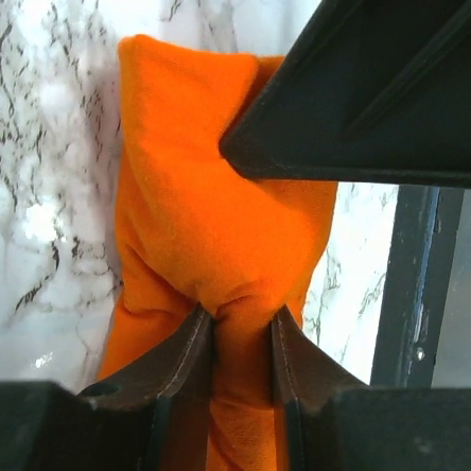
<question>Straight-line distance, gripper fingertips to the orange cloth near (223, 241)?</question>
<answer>1.5 inches.</answer>
